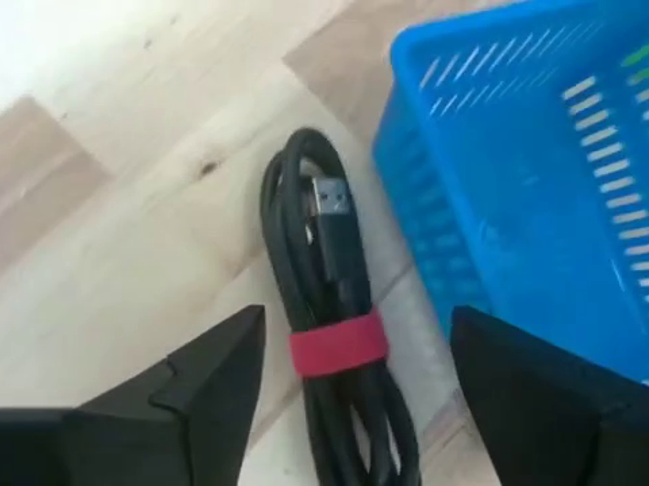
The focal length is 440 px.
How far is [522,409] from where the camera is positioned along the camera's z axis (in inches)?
3.00

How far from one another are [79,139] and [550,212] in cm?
18.2

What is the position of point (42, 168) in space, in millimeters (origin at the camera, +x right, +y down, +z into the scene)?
(-90, -24, 137)

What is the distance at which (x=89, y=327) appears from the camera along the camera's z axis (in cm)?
13.5

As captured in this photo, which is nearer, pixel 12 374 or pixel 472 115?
pixel 12 374

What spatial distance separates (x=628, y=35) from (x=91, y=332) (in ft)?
0.67

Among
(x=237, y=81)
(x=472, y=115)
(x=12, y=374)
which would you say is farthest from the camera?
(x=472, y=115)

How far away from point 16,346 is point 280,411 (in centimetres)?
8.3

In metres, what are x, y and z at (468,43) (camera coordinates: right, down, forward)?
(0.040, -0.056, 0.123)

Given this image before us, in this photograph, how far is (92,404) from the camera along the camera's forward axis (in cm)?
5.9

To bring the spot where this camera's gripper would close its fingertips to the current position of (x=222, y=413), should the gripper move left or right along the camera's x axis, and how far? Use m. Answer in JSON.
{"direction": "left", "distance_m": 0.026}

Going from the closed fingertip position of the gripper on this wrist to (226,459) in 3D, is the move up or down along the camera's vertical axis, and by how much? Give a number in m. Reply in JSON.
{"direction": "down", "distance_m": 0.019}

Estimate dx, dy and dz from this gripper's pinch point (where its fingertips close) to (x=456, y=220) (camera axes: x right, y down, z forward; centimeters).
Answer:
(2.5, -2.5, 0.3)

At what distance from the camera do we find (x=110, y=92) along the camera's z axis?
0.480 ft

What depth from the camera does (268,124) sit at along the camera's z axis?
0.16m

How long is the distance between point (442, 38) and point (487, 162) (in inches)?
3.08

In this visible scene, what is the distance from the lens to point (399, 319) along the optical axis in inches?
6.35

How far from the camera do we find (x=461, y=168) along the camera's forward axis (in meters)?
0.18

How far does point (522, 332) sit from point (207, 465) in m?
0.06

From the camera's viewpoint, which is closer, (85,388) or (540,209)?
(85,388)

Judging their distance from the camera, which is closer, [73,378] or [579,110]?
[73,378]

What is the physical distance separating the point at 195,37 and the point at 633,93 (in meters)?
0.16

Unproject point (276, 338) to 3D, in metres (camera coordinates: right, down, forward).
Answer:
(-0.016, 0.032, 0.149)

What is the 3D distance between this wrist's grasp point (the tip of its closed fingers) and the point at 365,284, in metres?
0.03

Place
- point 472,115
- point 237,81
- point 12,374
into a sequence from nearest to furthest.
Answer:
1. point 12,374
2. point 237,81
3. point 472,115

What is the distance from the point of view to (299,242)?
0.443ft

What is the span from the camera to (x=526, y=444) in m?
0.08
